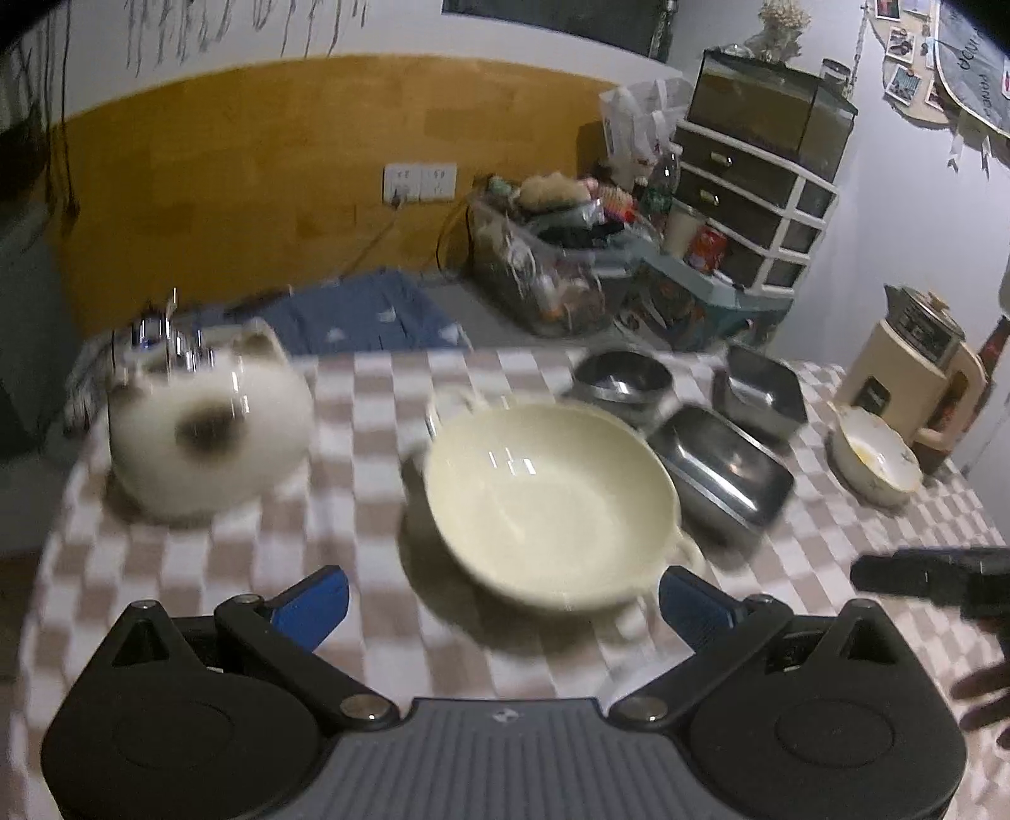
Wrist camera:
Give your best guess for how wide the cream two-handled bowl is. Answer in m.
Roughly 0.178 m.
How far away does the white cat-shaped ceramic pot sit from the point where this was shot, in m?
Roughly 0.274 m.
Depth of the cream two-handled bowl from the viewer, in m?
Roughly 0.377 m.
